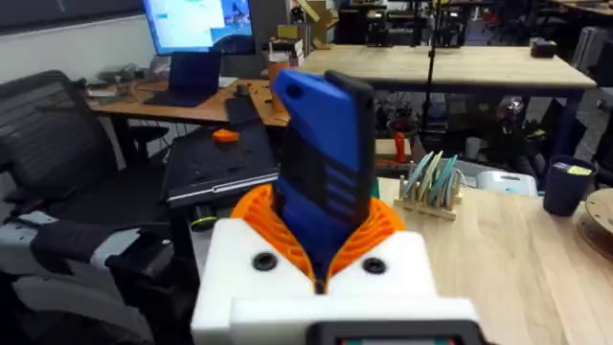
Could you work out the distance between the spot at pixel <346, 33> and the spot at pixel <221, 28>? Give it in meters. 2.38 meters.
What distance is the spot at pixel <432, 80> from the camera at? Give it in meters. 1.99 meters.
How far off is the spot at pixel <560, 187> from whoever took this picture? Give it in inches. 26 inches.
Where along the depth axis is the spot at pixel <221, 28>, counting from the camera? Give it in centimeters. 199 centimeters.
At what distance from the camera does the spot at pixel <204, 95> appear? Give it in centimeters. 192 centimeters.
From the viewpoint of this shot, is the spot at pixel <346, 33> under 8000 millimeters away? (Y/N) Y.
